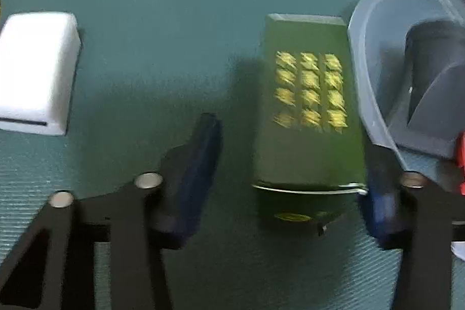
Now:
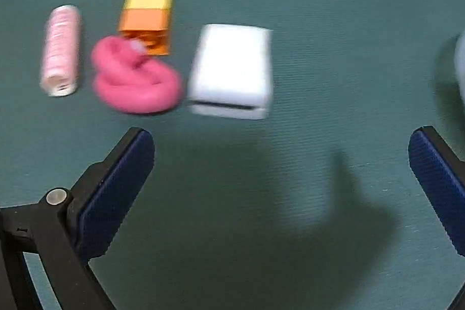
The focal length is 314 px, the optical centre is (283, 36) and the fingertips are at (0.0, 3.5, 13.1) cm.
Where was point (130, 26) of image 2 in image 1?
out of view
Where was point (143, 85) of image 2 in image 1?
out of view
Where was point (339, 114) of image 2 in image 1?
[160, 124]
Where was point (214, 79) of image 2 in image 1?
out of view
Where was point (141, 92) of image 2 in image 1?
out of view
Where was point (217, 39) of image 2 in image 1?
[11, 34]
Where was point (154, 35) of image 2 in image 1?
out of view
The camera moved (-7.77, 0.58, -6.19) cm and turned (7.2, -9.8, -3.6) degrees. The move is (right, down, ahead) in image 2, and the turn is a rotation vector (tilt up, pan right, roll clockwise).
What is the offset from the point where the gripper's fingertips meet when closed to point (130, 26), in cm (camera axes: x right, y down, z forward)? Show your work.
Same point in image 1: out of view, so can't triangulate
Depth by eye ≈ 19.6 cm
Right of the camera ≈ -10.4 cm
Down from the camera ≈ -0.7 cm
From the fingertips = (right, down, depth) − fingertips = (-10.4, -0.7, 19.6) − (0.0, 3.5, 13.1) = (-10.4, -4.2, 6.5) cm
Is that point where the fingertips would close? no
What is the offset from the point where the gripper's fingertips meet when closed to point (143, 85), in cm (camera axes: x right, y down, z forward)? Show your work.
Same point in image 1: out of view, so can't triangulate
Depth by eye ≈ 17.7 cm
Right of the camera ≈ -8.6 cm
Down from the camera ≈ 3.0 cm
From the fingertips = (right, down, depth) − fingertips = (-8.6, 3.0, 17.7) − (0.0, 3.5, 13.1) = (-8.6, -0.5, 4.6) cm
Is that point where the fingertips would close? no
